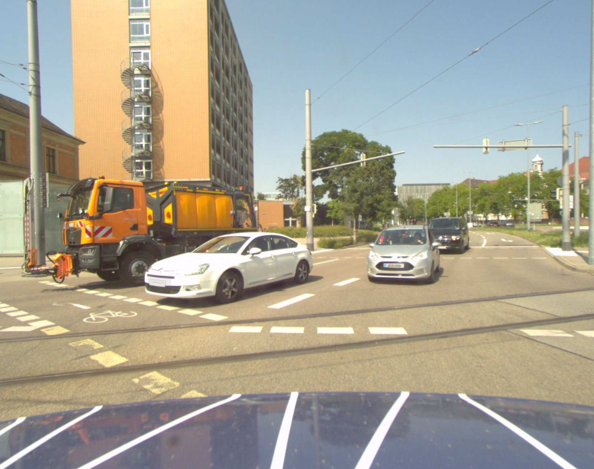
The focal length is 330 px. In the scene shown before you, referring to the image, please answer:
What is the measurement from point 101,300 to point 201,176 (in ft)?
120

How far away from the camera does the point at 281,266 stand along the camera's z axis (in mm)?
7847

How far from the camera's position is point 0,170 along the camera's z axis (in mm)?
24871

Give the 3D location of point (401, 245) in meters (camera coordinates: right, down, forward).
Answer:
(3.77, 0.39, 11.77)

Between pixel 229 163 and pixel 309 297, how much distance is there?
50259 millimetres

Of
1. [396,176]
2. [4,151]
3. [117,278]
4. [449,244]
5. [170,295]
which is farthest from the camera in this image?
[396,176]

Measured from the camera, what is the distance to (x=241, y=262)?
23.5 ft

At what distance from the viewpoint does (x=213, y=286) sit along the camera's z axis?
20.6ft

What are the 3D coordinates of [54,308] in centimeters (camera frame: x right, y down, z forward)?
(-541, 166, 728)

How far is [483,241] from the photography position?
1222 inches

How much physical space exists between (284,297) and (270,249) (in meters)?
1.19

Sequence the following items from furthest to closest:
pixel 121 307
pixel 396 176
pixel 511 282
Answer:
pixel 396 176
pixel 511 282
pixel 121 307

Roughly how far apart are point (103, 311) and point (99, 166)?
4320cm

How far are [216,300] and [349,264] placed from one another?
10527 millimetres

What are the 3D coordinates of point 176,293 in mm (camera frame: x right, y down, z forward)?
(-2216, 1090, 6034)

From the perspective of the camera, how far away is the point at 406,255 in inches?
356

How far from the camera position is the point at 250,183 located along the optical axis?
252 feet

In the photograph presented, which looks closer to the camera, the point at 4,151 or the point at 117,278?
the point at 117,278

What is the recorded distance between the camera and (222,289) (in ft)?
21.0

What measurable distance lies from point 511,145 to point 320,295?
15467 mm

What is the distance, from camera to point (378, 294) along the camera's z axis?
8.41 meters

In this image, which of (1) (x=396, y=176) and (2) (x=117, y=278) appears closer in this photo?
(2) (x=117, y=278)

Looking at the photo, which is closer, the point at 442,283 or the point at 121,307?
the point at 121,307
